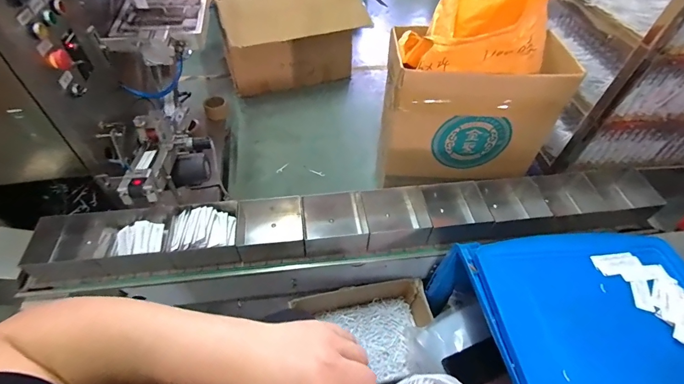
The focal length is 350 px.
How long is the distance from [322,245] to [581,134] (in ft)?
3.02

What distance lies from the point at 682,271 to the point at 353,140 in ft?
3.88

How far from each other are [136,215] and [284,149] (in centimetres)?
75.6

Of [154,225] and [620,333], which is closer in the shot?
[620,333]

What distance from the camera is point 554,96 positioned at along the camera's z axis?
96.1cm

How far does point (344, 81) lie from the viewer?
6.265ft

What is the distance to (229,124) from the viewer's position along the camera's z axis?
157.2 centimetres

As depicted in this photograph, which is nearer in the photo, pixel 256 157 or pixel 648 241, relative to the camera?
pixel 648 241

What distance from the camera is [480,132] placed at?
1.04 m

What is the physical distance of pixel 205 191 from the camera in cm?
116.3

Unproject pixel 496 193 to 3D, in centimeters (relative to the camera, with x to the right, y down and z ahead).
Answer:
(43.7, 0.4, 99.2)

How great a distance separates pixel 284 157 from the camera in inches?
59.41

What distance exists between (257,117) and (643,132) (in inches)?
58.51

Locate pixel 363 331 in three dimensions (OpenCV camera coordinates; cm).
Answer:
(6.0, 40.1, 98.9)

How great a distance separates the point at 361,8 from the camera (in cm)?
160.0

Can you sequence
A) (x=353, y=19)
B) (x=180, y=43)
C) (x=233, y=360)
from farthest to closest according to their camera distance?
(x=353, y=19) → (x=180, y=43) → (x=233, y=360)

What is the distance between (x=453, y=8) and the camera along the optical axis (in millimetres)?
1002

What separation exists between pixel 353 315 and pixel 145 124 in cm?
78.8

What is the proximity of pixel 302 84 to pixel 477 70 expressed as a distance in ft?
3.61

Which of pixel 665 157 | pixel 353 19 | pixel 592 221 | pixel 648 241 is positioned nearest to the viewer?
pixel 648 241

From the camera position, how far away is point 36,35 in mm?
671

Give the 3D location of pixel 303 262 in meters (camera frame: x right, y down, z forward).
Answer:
(-0.096, 0.176, 0.850)

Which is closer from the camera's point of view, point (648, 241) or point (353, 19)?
point (648, 241)
